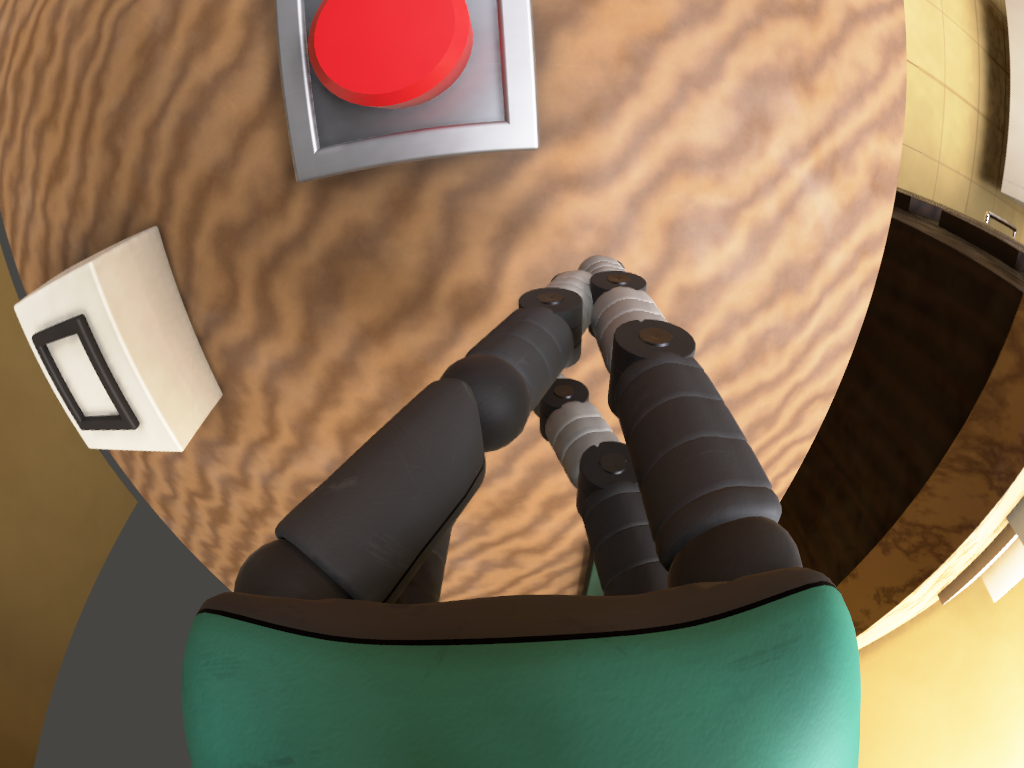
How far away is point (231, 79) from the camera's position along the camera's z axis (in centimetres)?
11.1

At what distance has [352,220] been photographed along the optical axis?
157 mm

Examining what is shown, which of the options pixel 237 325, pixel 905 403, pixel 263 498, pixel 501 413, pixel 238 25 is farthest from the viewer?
pixel 905 403

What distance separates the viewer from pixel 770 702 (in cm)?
2.2

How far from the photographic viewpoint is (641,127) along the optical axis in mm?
138

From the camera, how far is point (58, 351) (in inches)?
4.84

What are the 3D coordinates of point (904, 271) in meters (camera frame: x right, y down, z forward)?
(0.442, -0.127, 0.296)

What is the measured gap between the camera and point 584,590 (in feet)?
1.12

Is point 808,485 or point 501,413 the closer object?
point 501,413

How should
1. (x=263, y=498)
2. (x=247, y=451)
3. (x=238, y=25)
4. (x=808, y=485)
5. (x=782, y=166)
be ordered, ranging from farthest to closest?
(x=808, y=485) > (x=263, y=498) > (x=247, y=451) > (x=782, y=166) > (x=238, y=25)

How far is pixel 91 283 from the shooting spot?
4.21 inches

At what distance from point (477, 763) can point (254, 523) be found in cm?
35.5

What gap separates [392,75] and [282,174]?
0.08 m

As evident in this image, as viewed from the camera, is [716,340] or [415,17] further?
[716,340]

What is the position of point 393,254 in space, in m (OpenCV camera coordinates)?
(-0.052, -0.057, 0.168)

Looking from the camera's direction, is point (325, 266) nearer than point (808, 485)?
Yes

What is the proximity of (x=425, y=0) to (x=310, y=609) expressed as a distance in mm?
143

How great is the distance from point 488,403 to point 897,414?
0.53 meters

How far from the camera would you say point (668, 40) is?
0.11 meters

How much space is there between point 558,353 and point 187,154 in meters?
0.20

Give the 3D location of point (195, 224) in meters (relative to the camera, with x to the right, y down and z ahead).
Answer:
(-0.155, -0.078, 0.148)

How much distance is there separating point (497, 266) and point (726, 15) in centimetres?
15.7

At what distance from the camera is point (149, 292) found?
5.61 inches
